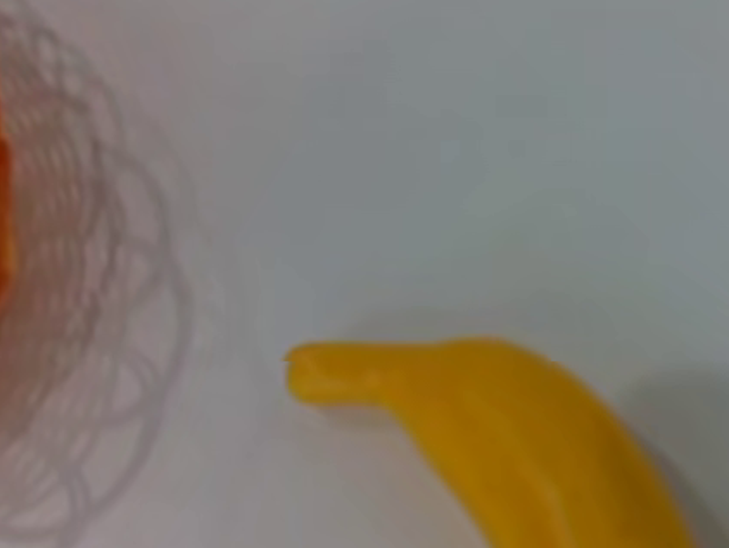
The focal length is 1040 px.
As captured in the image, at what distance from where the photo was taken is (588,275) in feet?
0.79

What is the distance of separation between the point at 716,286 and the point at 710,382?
0.02m

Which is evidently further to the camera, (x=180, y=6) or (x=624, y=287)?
(x=180, y=6)

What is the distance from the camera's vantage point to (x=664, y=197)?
24.6cm

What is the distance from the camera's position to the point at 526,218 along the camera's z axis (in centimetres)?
25.1

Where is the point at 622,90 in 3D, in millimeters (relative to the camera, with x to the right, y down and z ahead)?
(66, -47, 262)

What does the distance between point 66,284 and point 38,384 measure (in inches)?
1.02

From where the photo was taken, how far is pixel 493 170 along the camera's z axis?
25.8 centimetres

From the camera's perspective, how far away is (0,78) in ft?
0.99

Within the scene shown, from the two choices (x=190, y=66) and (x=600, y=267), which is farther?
(x=190, y=66)

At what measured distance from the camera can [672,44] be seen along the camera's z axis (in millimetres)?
266

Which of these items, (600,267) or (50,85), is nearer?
(600,267)

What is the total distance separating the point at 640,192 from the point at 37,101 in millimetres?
166

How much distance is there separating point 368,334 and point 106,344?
2.50 inches

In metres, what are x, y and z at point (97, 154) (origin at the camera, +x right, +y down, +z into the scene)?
(-0.070, -0.032, 0.284)

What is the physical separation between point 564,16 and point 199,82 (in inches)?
3.97

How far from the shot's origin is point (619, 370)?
22.9 centimetres

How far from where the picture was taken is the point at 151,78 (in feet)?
0.96

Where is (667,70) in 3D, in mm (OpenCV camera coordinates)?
(78, -52, 262)

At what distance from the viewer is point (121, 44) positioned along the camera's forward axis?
0.30m

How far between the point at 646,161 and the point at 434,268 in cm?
5.9
